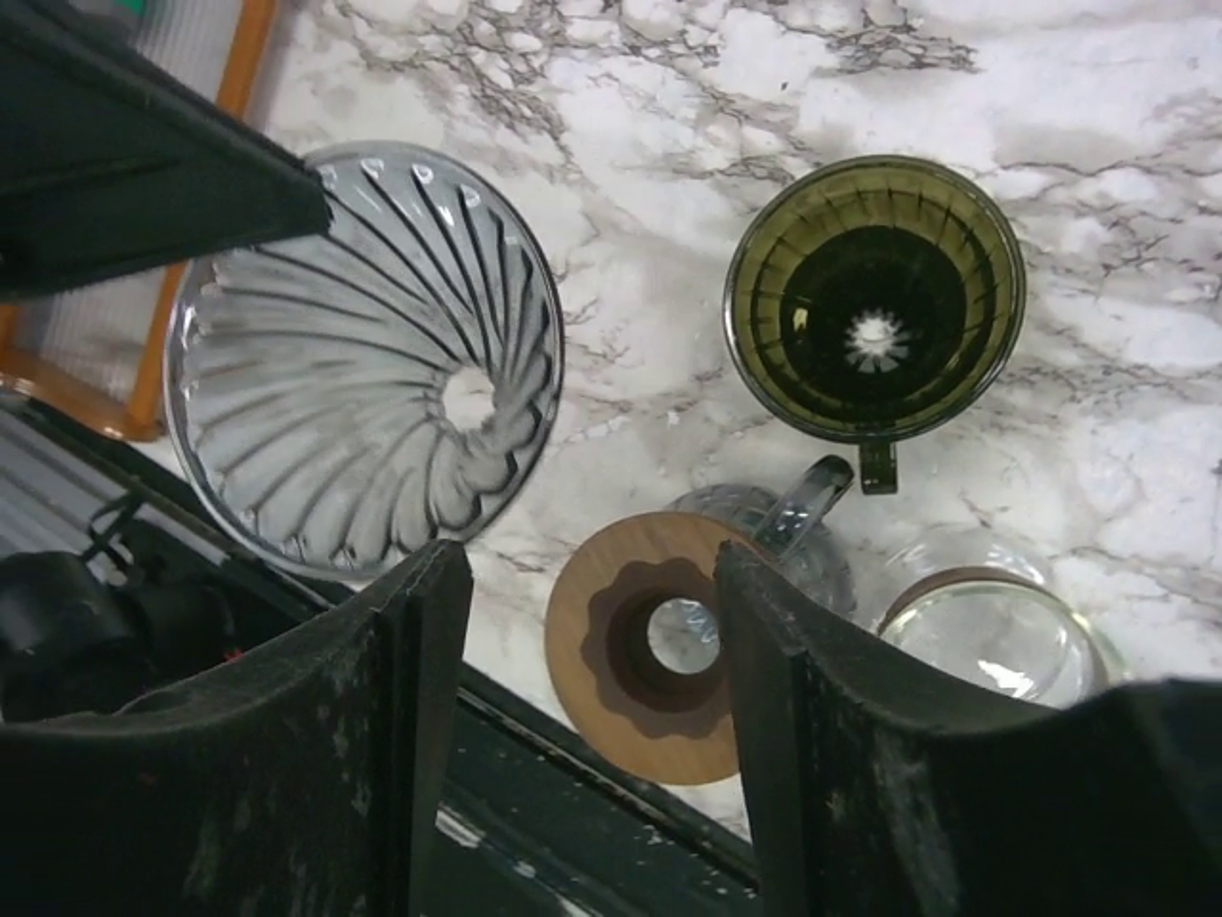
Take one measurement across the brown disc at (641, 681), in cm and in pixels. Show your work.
Physical size ≈ 9.6 cm
Edge pixels: (638, 775), (649, 515)
Apparent size = √((649 - 638)² + (775 - 515)²) = 260 px
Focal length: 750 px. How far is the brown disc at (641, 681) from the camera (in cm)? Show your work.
Distance from the camera = focal length · physical size / apparent size = 750 · 9.6 / 260 = 27.7 cm
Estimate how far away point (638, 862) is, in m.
0.392
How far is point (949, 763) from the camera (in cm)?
4.5
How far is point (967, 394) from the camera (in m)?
0.261
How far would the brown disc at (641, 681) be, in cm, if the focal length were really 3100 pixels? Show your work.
Distance from the camera = focal length · physical size / apparent size = 3100 · 9.6 / 260 = 114.5 cm
